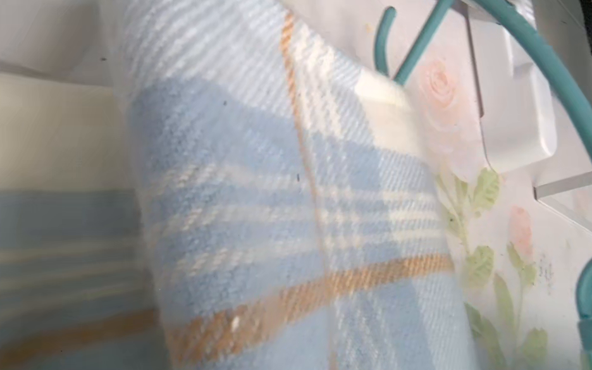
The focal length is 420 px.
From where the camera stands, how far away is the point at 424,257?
6.79 inches

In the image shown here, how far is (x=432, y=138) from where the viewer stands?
13.43 inches

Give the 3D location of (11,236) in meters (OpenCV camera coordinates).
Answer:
(-0.080, 0.013, 0.110)

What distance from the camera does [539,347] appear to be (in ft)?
1.26

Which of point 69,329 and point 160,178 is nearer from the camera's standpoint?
point 160,178

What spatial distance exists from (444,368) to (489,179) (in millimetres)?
259

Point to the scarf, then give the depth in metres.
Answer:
(249, 250), 0.086 metres

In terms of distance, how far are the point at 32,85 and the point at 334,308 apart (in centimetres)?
11.1

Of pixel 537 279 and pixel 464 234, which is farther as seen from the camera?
pixel 537 279

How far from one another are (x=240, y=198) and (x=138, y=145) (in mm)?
23

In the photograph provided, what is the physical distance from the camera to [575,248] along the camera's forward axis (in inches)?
19.19

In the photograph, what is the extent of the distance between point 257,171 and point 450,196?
0.27 metres

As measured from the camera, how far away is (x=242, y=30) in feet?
0.36

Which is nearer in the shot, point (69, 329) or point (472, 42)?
point (69, 329)

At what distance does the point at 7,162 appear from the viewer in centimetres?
11.5

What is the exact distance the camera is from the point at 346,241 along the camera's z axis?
13.6cm

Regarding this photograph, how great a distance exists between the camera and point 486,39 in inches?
15.30

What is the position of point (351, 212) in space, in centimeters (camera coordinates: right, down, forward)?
(1.8, 0.9, 14.3)
